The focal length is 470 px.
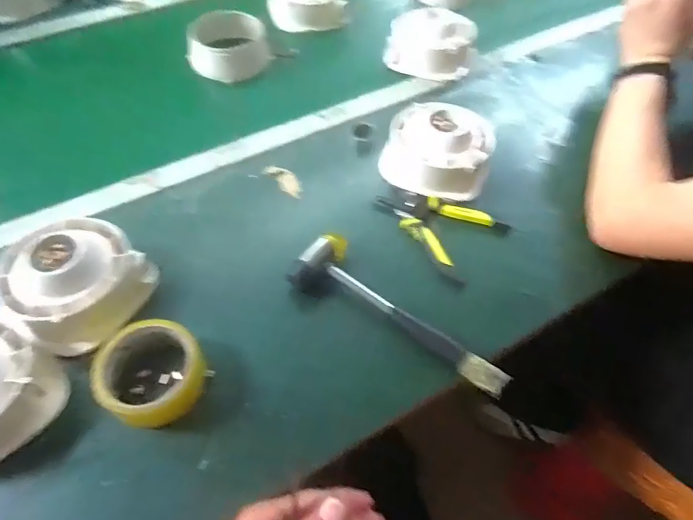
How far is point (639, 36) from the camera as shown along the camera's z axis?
0.608 meters

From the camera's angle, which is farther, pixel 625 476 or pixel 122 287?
pixel 625 476

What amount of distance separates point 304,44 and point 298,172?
321mm

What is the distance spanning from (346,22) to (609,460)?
93.3 centimetres

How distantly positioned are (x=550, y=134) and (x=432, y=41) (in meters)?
0.238

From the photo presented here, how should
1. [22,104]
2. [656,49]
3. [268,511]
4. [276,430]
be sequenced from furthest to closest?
1. [22,104]
2. [656,49]
3. [276,430]
4. [268,511]

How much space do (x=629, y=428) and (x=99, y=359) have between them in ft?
2.471

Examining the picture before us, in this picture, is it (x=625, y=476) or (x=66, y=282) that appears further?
(x=625, y=476)

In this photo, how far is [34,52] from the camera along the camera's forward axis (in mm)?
806

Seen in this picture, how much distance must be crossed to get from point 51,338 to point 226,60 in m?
0.512

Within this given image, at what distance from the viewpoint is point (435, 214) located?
0.590 m

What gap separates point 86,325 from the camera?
48.7cm

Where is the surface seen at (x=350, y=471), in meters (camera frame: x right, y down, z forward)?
(0.003, 0.197, 0.435)

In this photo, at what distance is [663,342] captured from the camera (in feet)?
2.137

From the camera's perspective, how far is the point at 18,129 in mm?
819

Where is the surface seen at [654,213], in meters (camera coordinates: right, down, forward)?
(0.316, -0.048, 0.479)

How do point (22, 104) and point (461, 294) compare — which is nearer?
point (461, 294)

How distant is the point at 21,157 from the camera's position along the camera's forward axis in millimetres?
830

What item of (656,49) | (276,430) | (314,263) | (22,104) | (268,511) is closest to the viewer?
(268,511)

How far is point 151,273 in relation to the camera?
1.740 feet

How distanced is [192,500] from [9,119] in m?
0.745

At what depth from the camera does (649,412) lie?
0.691 meters

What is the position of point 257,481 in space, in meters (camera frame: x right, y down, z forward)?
(-0.087, 0.215, 0.453)
